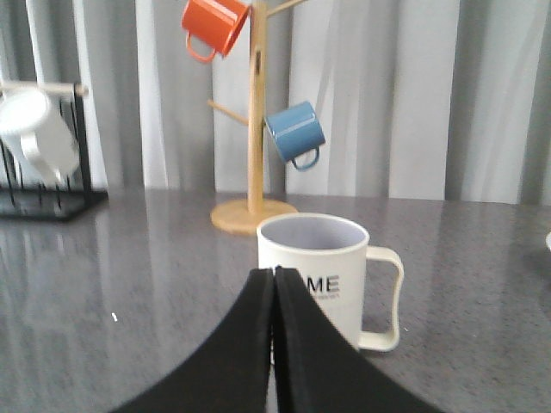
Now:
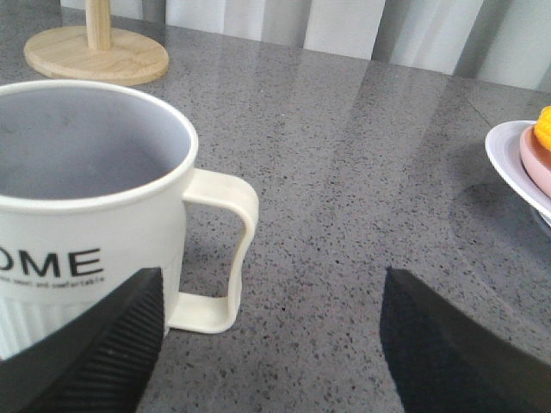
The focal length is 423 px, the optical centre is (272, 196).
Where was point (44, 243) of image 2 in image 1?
[317, 272]
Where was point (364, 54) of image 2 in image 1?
[438, 197]
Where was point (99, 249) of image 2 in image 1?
[338, 277]
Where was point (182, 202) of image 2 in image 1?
[366, 260]
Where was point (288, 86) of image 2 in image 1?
[385, 223]
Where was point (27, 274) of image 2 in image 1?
[309, 290]
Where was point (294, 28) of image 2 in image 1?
[379, 185]
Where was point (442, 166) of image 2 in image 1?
[520, 264]
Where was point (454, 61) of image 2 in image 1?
[515, 193]
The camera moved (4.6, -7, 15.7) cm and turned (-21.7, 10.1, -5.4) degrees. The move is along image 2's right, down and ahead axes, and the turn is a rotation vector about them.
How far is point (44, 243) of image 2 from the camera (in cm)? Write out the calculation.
Same point in image 1: (317, 272)
Lens distortion: small
Corrected for the turn = (317, 272) rotated by (21.7, -10.1, 5.4) degrees = (242, 110)
Disparity in x = 242 − 44 = 198 px
Pixels from centre = 242 − 272 = -30 px
Depth = (focal length × move right − pixels from centre × move ahead) / disparity = (423 × 4.6 − (-30) × 15.7) / 198 = (1945.8 − (-471)) / 198 = 2416.8 / 198 = 12.2 cm
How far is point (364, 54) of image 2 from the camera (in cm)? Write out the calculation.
Same point in image 1: (438, 197)
Lens distortion: small
Corrected for the turn = (438, 197) rotated by (21.7, -10.1, 5.4) degrees = (371, 46)
Disparity in y = 46 − 54 = -8 px, too small to triangulate
Depth by eye ≈ 58.2 cm
